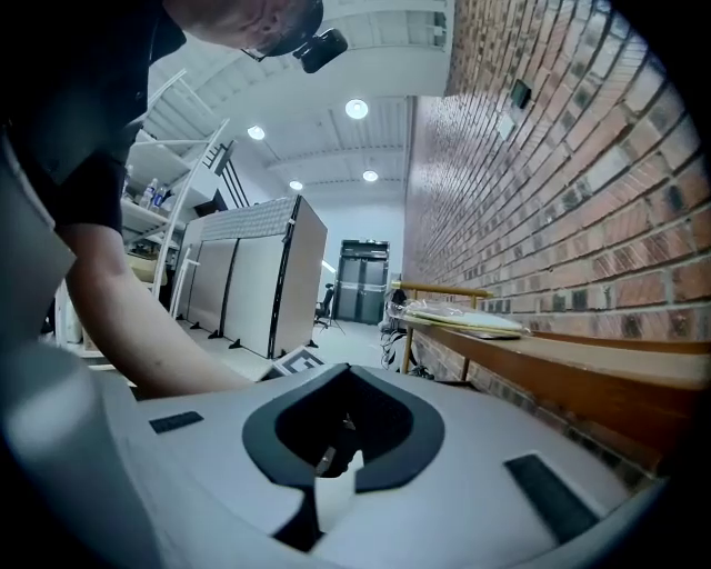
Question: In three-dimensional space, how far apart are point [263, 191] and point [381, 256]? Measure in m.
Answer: roughly 4.91 m

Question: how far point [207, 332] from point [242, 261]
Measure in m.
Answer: Just about 1.05 m.

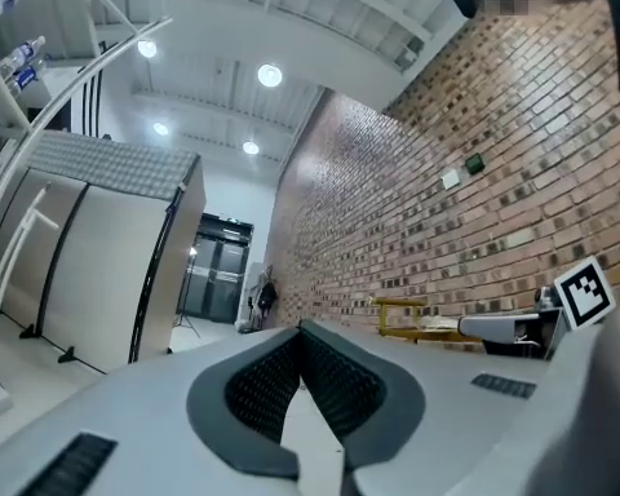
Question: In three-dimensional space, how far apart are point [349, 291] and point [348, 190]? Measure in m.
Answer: roughly 1.05 m

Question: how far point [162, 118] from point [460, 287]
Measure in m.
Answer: Just about 7.42 m.

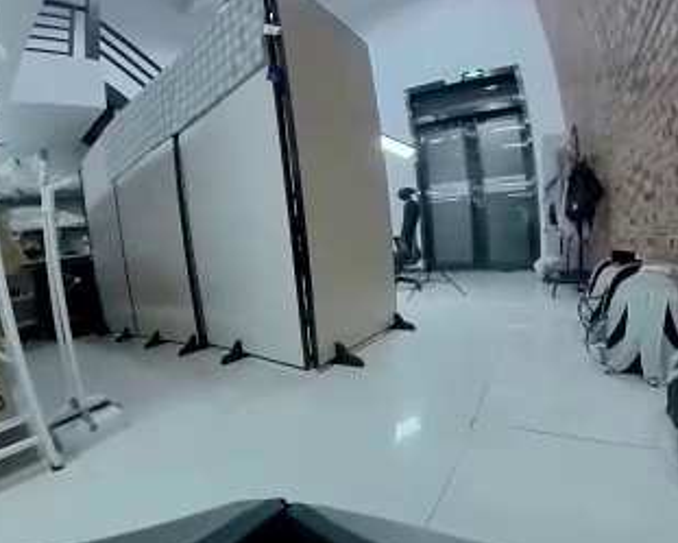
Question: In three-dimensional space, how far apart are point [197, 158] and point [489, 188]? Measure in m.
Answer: roughly 4.64 m

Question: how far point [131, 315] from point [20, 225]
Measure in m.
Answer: Just about 1.81 m.

